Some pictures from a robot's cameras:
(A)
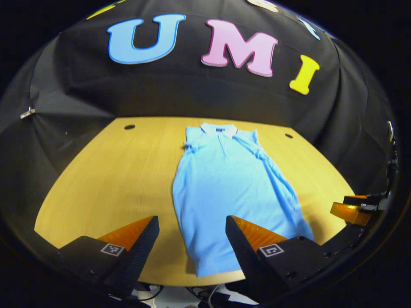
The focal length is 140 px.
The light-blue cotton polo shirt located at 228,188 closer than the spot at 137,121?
Yes.
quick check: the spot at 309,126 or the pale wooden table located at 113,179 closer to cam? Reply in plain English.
Of the spot at 309,126 and the pale wooden table located at 113,179, the camera is closer to the pale wooden table located at 113,179.
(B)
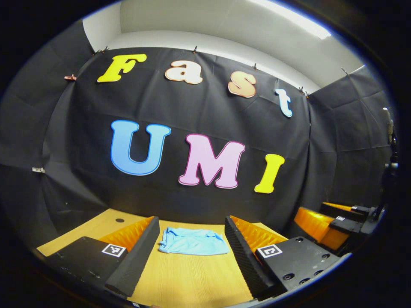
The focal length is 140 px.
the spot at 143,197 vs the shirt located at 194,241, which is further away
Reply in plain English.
Of the spot at 143,197 and the shirt located at 194,241, the one farther from the camera is the spot at 143,197.
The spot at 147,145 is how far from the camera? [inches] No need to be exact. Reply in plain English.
The range from the camera to the spot at 147,145 is 24 inches.
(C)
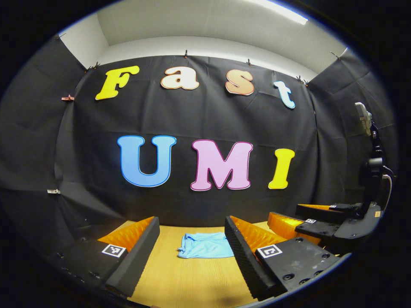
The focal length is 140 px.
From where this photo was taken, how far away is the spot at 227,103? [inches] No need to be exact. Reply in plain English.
In this image, the depth of the spot at 227,103 is roughly 27 inches.
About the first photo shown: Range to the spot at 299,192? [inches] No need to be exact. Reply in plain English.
The scene depth at the spot at 299,192 is 12 inches.
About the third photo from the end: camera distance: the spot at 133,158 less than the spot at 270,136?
Yes.
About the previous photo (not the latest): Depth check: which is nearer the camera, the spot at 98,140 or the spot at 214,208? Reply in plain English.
Looking at the spot at 98,140 and the spot at 214,208, the camera sits closer to the spot at 98,140.
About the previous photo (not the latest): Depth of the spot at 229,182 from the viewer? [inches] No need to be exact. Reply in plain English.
The scene depth at the spot at 229,182 is 28 inches.
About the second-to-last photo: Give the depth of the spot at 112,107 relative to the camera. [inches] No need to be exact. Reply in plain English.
Seen from the camera, the spot at 112,107 lies at a depth of 22 inches.
